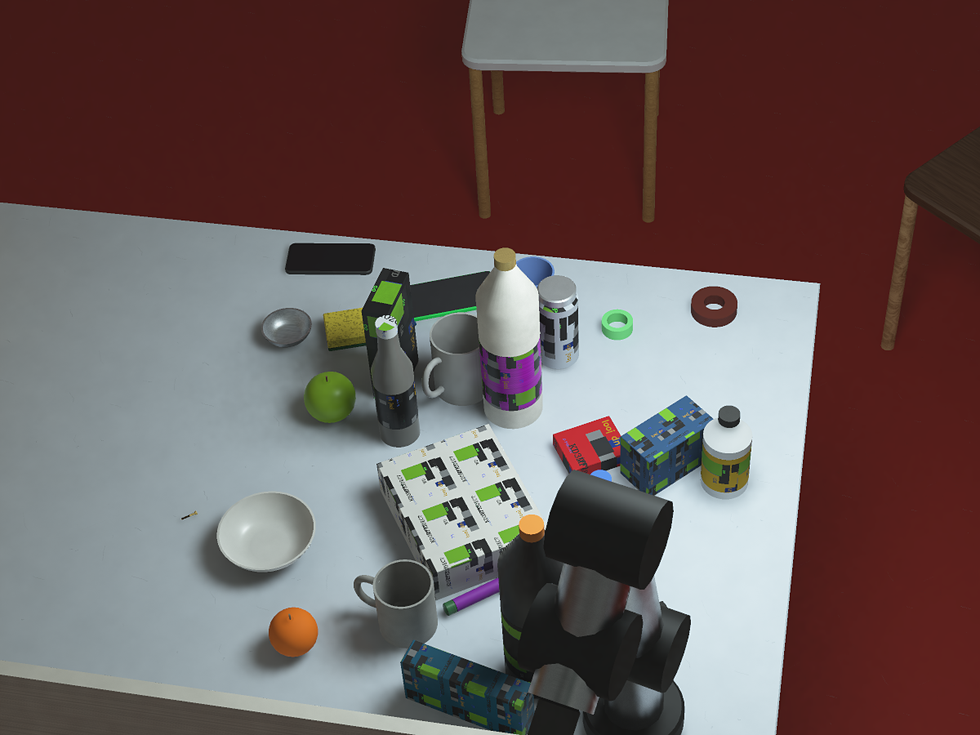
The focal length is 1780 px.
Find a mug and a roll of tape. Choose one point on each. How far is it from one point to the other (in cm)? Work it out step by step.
Mug: pixel (455, 360), depth ≈ 259.5 cm
Roll of tape: pixel (714, 315), depth ≈ 274.3 cm
Gap across the image ≈ 40.1 cm
Depth gap = 274.3 − 259.5 = 14.8 cm
Total distance = √(gap across the image² + depth gap²) = √(40.1² + 14.8²) = 42.7 cm
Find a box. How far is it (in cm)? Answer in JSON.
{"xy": [466, 689], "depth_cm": 223.7}
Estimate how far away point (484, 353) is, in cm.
253.8
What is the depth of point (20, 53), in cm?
467.6
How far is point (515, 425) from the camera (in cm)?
262.6
